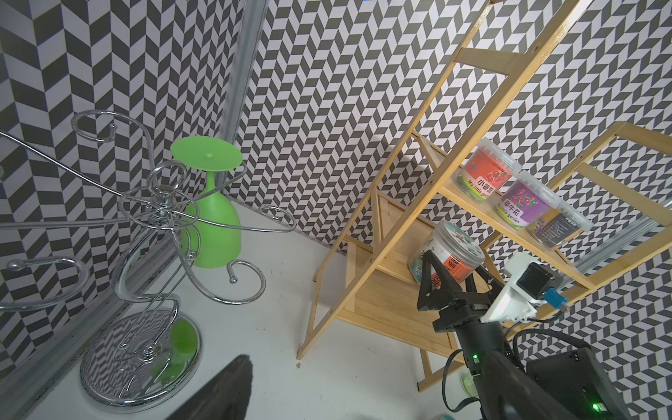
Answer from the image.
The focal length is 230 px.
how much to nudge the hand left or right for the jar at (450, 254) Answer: 13.9 centimeters to the right.
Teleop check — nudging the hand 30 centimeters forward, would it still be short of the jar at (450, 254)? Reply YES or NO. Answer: NO.
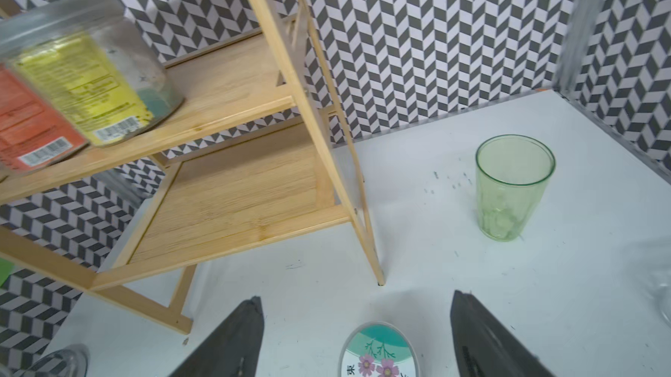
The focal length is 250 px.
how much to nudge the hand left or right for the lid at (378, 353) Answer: 3.5 centimeters to the right.
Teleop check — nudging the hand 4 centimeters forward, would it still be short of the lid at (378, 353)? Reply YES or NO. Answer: YES.
